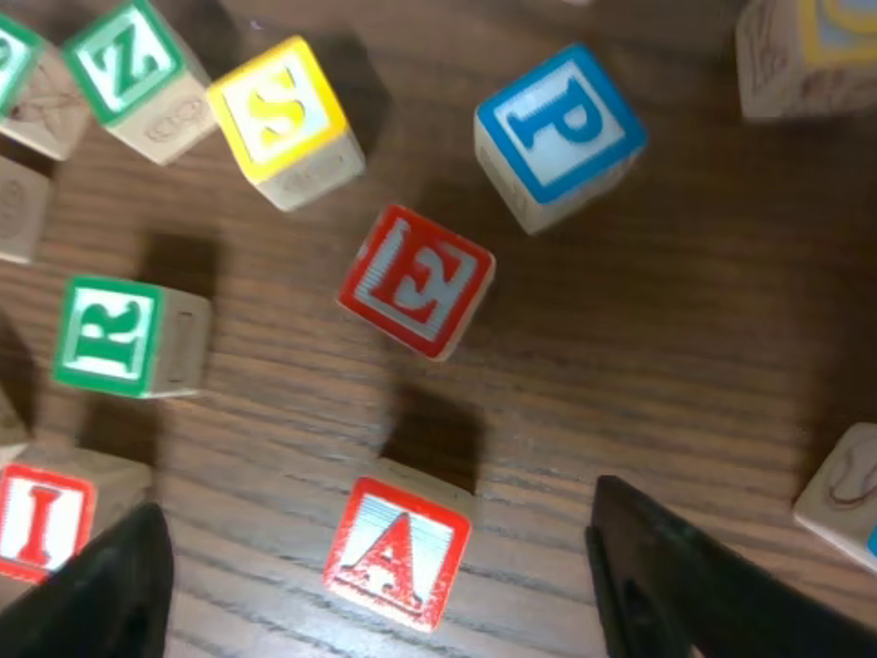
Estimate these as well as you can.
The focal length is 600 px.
The depth of the block at column 291, row 139 is 15.4 cm.
Edge to edge, the block at column 291, row 139 spans 3.0 cm.
